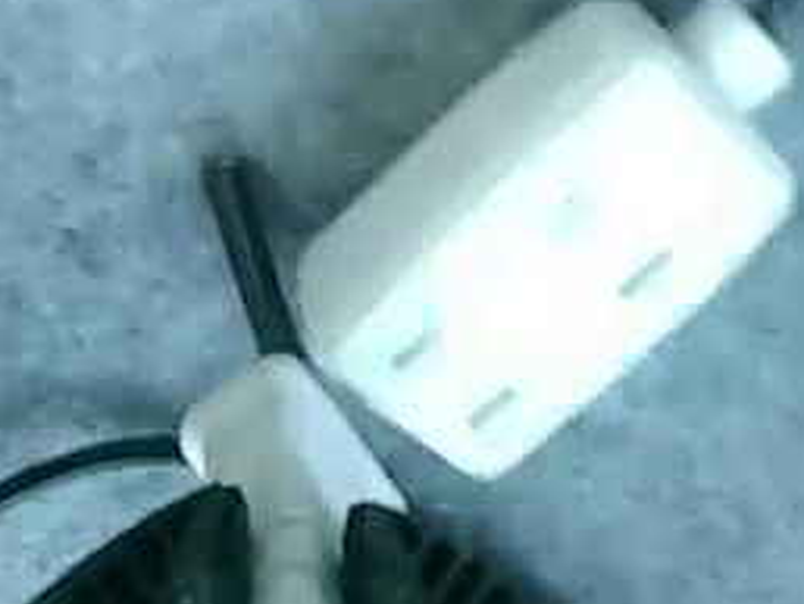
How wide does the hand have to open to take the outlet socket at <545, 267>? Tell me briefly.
Width-wise, the outlet socket at <545, 267> comes in at 3.5 centimeters.
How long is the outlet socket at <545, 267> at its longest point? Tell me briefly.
In real life, the outlet socket at <545, 267> is about 5.9 centimeters long.
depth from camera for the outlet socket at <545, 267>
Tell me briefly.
The range from the camera to the outlet socket at <545, 267> is 15.2 centimeters.
